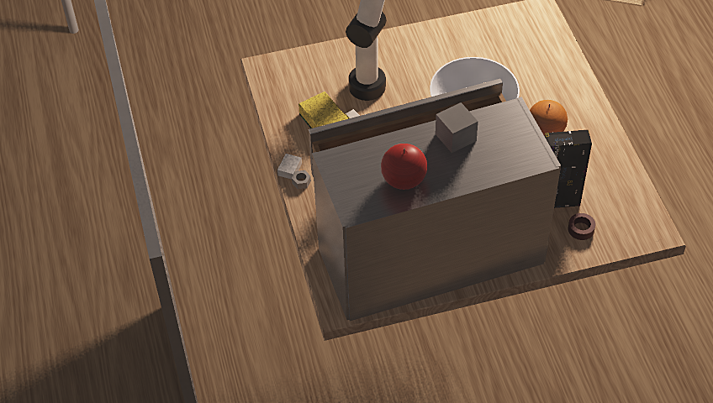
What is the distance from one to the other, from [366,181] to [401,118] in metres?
0.18

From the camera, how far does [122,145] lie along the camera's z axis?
146.84 inches

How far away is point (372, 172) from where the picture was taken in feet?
7.21

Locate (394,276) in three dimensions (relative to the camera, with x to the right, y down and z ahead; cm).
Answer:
(6.7, 13.2, 228.5)

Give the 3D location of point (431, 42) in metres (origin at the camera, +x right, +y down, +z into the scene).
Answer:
(0.160, -0.340, 2.778)

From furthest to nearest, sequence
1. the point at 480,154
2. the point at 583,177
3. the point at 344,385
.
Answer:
the point at 344,385, the point at 583,177, the point at 480,154

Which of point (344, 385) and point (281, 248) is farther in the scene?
point (281, 248)

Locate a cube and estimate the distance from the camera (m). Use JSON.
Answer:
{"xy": [456, 128], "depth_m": 2.189}

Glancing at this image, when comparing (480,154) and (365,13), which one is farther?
(365,13)

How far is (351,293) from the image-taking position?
2280 mm

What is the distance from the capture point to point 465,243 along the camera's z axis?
7.478 ft

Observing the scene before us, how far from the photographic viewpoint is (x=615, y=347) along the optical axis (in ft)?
10.78

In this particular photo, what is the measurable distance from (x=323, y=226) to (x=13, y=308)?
1.38 metres

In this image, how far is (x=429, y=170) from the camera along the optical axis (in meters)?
2.20

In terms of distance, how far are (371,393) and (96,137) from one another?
1.16 metres

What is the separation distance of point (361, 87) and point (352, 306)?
53.9 cm

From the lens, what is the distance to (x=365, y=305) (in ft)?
7.62

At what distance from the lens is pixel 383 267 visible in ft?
7.39
